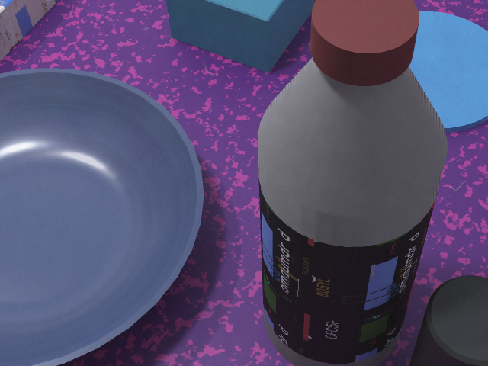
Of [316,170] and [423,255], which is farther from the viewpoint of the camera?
[423,255]

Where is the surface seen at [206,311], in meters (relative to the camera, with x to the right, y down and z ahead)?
(-0.017, 0.059, 0.382)

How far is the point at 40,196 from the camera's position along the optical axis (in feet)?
1.375

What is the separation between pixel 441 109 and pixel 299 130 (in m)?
0.207

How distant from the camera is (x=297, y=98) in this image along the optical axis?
257 mm

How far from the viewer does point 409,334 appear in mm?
372

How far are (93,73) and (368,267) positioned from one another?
0.208 metres

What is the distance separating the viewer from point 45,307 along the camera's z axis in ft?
1.253

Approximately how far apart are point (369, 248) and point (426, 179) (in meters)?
0.031

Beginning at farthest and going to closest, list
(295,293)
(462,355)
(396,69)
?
(295,293), (462,355), (396,69)

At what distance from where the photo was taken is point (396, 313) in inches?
13.05

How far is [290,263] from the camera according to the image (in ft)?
0.978

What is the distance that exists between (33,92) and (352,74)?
0.248m

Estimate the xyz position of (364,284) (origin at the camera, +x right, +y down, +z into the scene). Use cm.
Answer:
(4.3, 3.6, 29.5)

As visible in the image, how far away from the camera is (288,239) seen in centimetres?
28.7

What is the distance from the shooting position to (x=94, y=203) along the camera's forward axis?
415mm

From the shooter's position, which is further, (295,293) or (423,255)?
(423,255)

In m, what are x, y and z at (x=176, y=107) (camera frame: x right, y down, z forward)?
(-0.037, -0.041, 0.456)

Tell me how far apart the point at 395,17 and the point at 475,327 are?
11.9 centimetres

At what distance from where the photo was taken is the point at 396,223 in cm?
26.8

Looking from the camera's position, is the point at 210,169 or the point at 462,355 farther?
the point at 210,169

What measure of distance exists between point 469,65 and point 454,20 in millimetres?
37

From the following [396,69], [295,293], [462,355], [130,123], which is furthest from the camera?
[130,123]
